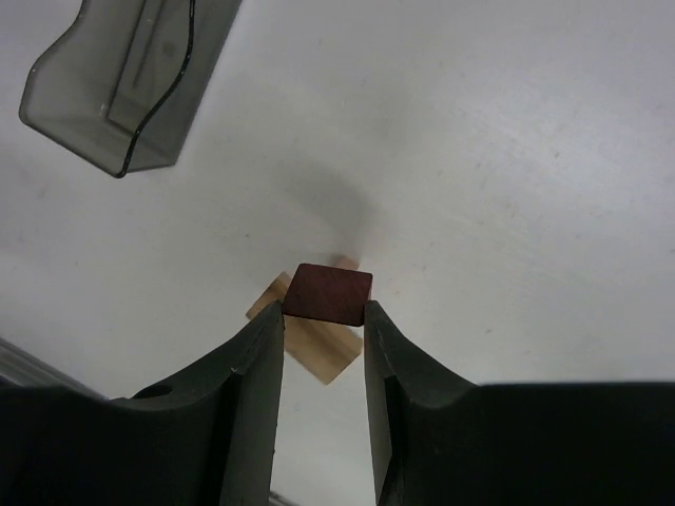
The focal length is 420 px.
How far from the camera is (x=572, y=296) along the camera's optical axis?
0.961ft

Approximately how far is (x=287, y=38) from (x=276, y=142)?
0.070m

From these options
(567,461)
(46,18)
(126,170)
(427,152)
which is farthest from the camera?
(46,18)

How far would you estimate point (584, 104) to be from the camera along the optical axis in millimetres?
261

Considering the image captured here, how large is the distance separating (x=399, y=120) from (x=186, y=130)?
0.158m

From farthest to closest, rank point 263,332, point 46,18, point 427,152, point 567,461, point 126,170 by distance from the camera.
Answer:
point 46,18, point 427,152, point 126,170, point 263,332, point 567,461

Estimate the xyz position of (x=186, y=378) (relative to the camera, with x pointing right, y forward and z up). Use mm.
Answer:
(-30, 82, -24)

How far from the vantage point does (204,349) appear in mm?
359

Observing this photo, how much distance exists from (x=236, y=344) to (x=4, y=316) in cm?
41.3

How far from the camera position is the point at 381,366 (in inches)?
3.56

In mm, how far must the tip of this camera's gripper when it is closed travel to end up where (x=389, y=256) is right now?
166

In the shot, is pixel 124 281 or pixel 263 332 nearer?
pixel 263 332

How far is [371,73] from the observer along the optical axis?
0.915ft

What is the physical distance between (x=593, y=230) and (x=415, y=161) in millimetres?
129

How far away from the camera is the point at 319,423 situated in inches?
14.08

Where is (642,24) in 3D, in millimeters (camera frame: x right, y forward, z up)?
(180, 245, 137)

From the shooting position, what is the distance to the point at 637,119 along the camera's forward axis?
25.8 cm

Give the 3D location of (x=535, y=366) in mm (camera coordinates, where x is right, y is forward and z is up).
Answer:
(147, 311, -83)

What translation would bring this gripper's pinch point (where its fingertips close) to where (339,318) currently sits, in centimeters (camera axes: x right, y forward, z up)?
(0.5, 0.9, -0.5)

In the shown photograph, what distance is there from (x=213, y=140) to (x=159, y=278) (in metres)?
0.126

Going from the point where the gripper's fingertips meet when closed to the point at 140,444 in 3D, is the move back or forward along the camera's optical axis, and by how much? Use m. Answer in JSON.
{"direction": "back", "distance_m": 0.104}

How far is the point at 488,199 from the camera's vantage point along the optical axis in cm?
28.6

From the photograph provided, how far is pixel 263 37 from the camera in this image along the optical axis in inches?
11.23

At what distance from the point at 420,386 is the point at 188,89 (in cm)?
28.9

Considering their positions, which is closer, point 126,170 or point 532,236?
point 126,170

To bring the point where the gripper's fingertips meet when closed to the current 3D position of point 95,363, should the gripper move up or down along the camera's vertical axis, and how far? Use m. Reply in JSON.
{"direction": "down", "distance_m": 0.081}
